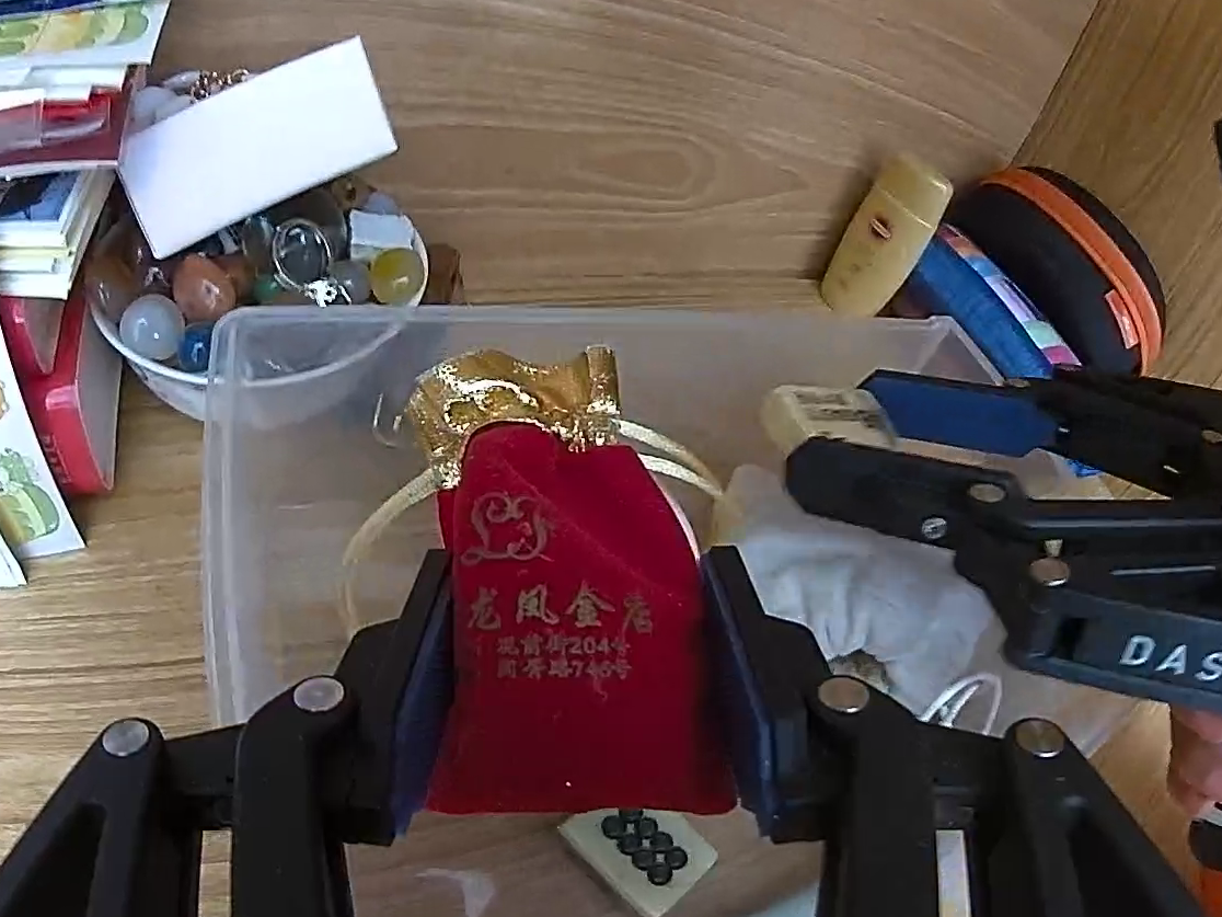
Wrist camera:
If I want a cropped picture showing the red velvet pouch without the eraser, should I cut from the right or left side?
right
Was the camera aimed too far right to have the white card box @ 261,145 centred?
yes
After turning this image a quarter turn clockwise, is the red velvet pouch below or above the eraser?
above
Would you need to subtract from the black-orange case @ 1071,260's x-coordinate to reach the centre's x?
yes
